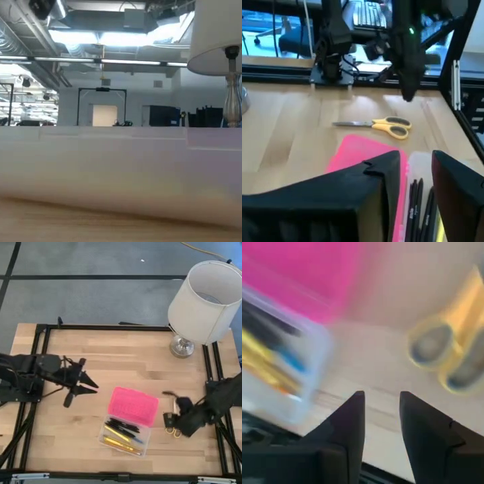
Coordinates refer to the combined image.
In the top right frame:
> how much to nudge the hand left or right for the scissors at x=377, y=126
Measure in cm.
left 4.1 centimeters
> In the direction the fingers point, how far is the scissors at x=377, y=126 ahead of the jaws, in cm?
40.5 centimeters
